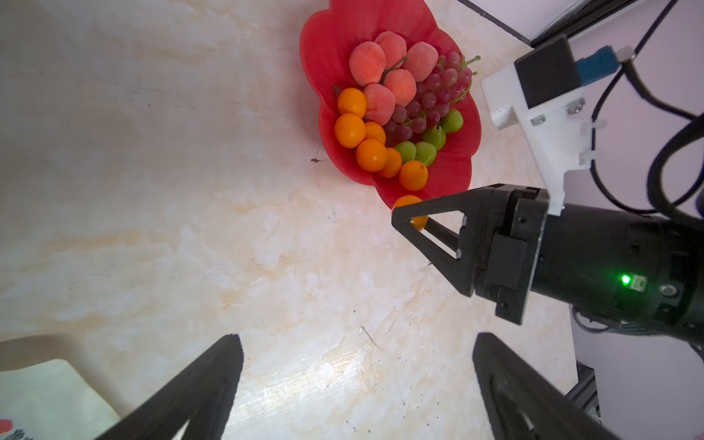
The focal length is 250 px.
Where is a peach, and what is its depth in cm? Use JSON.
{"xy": [367, 58], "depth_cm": 26.5}
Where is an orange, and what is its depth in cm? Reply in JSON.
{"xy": [350, 130], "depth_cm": 24.7}
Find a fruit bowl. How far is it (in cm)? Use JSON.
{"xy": [348, 25], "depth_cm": 26.8}
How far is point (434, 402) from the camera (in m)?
0.31
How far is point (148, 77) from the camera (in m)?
0.20
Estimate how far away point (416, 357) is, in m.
0.30
